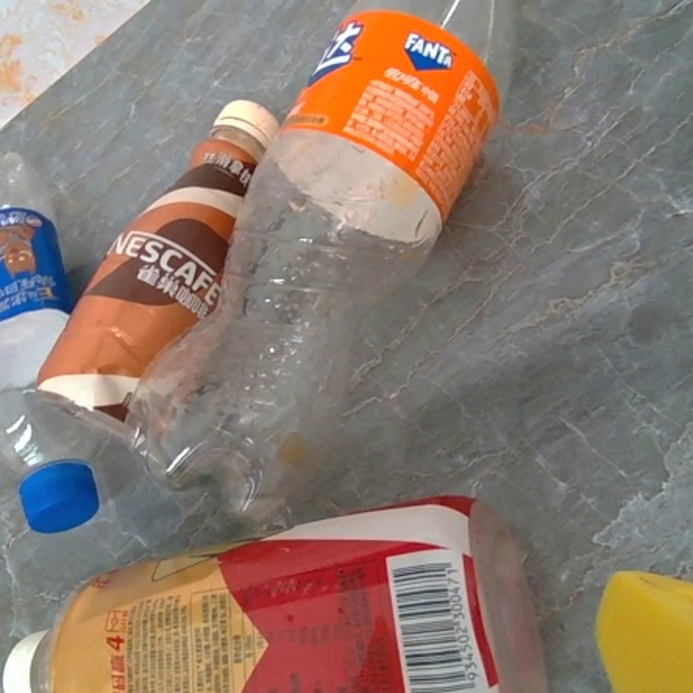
Measured sideways from the fingers, the position of the Fanta bottle located at [381, 139] is 3 centimeters to the right.
Along the gripper's pointing direction, the Fanta bottle located at [381, 139] lies ahead of the fingertips by 14 centimeters.
Aiming the end effector at the Fanta bottle located at [381, 139] requires, in the camera image, a move up.
